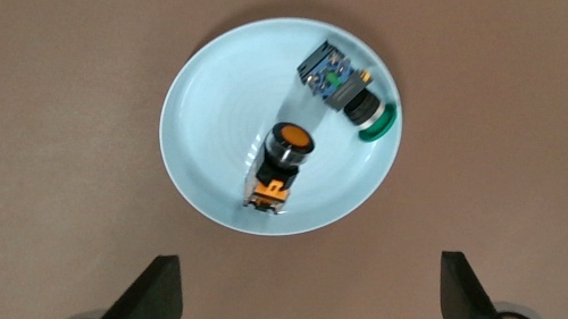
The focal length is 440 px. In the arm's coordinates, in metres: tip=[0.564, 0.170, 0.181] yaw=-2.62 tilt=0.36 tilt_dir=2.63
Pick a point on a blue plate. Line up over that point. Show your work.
Blue plate: at (237, 87)
Going straight down, the gripper lands at: (279, 82)
Gap right in the image ≈ -0.032 m
Gap up in the image ≈ -0.001 m
Image right, in the arm's axes = (cos(yaw), sin(yaw)) = (cos(-2.62), sin(-2.62)) = (-0.867, -0.498)
Image up, in the arm's axes = (-sin(yaw), cos(yaw)) = (0.498, -0.867)
Move = gap right × image right + gap up × image up = -0.032 × (-0.867, -0.498) + (-0.001) × (0.498, -0.867) = (0.027, 0.017) m
Goal = tip + move = (0.564, 0.170) + (0.027, 0.017) = (0.591, 0.187) m
Length of the move = √(0.027² + 0.017²) = 0.032 m
Already lined up (within 0.02 m)? 0.032 ≥ 0.02, so no
